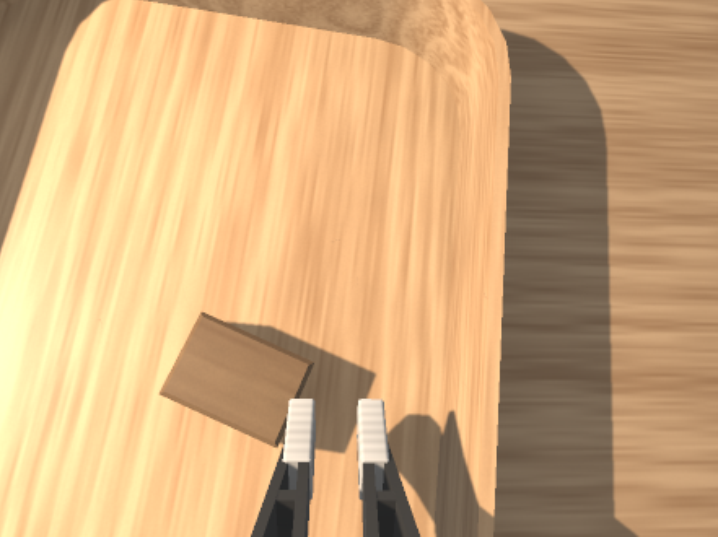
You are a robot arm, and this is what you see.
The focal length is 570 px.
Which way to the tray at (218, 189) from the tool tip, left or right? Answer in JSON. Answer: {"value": "left"}
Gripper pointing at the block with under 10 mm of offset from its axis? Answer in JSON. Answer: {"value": false}
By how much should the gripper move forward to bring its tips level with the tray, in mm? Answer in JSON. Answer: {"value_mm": 69}
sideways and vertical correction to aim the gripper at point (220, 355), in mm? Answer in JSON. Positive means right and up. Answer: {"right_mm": -32, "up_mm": 7}
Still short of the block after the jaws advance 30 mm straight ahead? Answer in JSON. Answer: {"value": false}
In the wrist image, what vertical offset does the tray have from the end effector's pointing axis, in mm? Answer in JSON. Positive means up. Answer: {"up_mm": 35}
